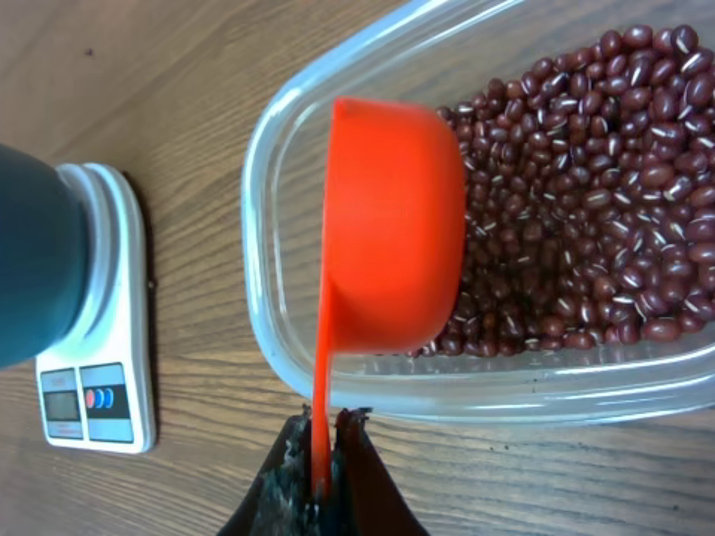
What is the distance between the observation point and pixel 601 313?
145 mm

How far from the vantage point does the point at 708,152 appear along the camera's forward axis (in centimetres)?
13.0

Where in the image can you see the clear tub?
[253,224]

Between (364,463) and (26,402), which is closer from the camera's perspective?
(364,463)

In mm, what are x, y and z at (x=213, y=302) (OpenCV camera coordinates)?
(-91, 22, 301)

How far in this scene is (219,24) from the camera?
0.32 metres

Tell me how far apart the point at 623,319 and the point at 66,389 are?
1.285 feet

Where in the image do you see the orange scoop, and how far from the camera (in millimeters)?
(393, 224), 94 millimeters

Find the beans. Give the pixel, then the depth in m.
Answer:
(608, 224), 0.155 m

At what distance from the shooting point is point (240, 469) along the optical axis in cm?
27.6

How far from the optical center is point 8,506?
0.47m

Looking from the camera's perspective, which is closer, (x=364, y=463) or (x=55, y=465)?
(x=364, y=463)

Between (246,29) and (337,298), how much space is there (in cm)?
27.1

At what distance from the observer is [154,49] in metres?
0.37

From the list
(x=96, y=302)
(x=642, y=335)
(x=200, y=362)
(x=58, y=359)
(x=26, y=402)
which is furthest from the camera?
(x=26, y=402)

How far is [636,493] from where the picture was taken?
0.536ft

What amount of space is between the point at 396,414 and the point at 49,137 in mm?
508

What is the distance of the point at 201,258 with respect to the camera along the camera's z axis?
31.3 centimetres

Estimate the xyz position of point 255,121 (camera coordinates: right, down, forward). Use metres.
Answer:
(-0.063, -0.089, 0.292)

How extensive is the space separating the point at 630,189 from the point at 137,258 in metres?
0.30
